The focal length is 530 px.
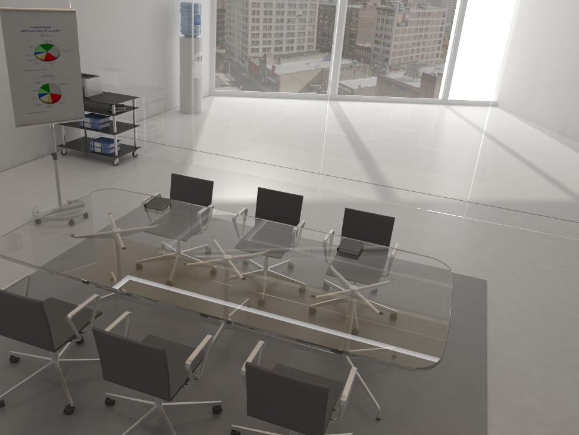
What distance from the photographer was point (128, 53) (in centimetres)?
718

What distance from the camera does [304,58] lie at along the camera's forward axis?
6.42m

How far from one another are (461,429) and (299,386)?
4.73 ft

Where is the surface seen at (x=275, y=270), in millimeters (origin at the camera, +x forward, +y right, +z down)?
(3543, -92, 357)

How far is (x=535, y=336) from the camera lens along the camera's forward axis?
433 cm

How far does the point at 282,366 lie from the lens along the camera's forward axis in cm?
313

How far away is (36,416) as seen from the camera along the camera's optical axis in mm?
3187

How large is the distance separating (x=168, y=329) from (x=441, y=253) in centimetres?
299

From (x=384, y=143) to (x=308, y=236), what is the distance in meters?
2.85

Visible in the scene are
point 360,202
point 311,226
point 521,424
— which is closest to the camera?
point 521,424

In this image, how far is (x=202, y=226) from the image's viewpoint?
407cm

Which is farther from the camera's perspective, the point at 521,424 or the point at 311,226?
the point at 311,226

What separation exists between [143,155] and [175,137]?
61 centimetres

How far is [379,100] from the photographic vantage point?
631 cm

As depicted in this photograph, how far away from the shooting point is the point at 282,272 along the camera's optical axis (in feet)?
11.6

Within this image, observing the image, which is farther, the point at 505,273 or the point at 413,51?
the point at 413,51

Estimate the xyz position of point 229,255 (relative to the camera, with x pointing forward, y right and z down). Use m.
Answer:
(3.68, -0.41, 0.27)

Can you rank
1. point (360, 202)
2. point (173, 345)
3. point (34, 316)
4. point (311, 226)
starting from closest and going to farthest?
point (34, 316) → point (173, 345) → point (311, 226) → point (360, 202)

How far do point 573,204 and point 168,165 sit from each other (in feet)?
16.9

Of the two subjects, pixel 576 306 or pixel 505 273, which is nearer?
pixel 576 306

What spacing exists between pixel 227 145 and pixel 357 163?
1.81 metres

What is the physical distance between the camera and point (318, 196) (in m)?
6.76

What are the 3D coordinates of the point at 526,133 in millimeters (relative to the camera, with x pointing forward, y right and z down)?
(5911, 2663, -940)
